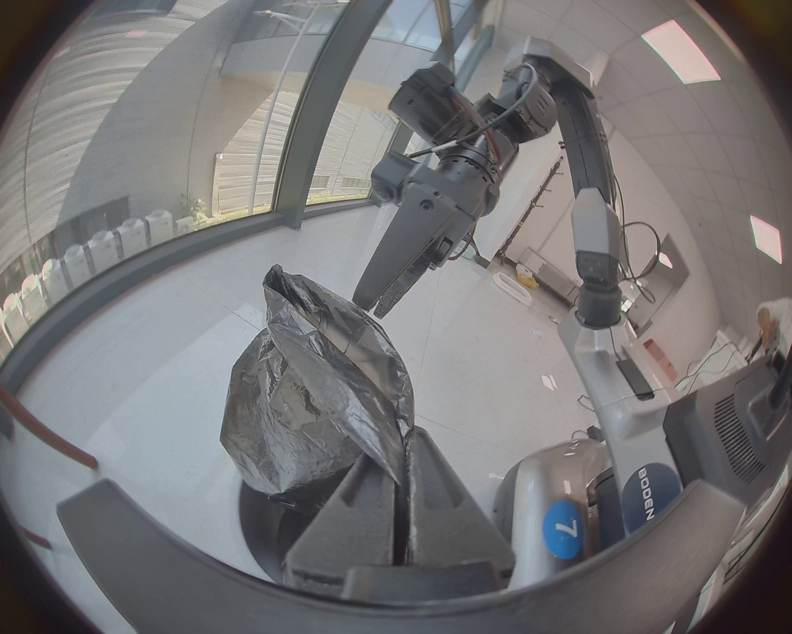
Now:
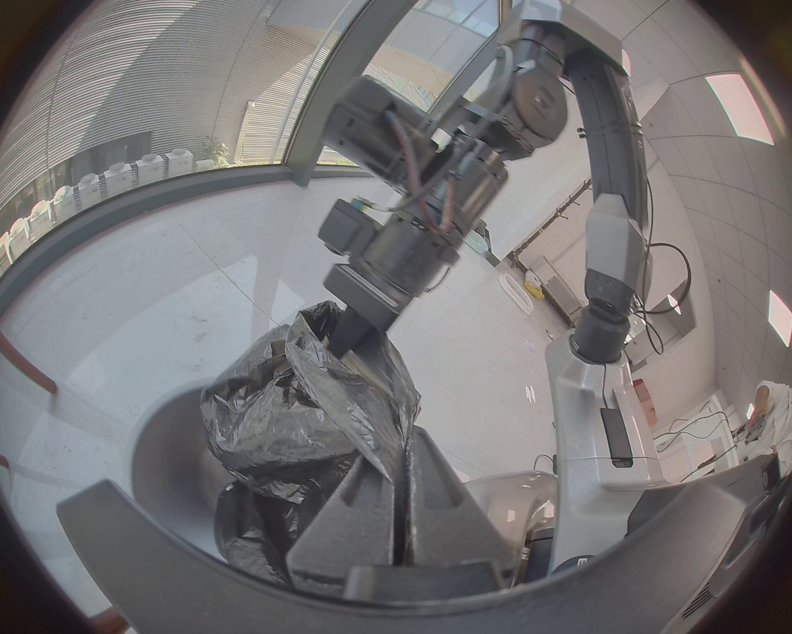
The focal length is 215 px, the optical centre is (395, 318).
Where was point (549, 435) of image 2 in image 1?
[578, 412]
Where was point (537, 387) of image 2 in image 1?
[555, 371]
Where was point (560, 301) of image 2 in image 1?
[554, 285]
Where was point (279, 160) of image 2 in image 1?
[266, 207]
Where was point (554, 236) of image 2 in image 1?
[534, 225]
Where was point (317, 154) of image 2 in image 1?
[305, 195]
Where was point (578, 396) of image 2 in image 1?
[596, 357]
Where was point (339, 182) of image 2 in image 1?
[329, 219]
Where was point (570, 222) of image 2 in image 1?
[546, 209]
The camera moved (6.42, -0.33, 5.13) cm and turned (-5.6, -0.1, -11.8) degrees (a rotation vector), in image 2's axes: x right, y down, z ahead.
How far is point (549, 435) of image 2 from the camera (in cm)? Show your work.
In image 1: (578, 412)
Lens distortion: too large to triangulate
Estimated depth ≈ 92.5 cm
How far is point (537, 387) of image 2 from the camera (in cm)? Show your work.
In image 1: (555, 371)
Lens distortion: too large to triangulate
Estimated depth ≈ 113.8 cm
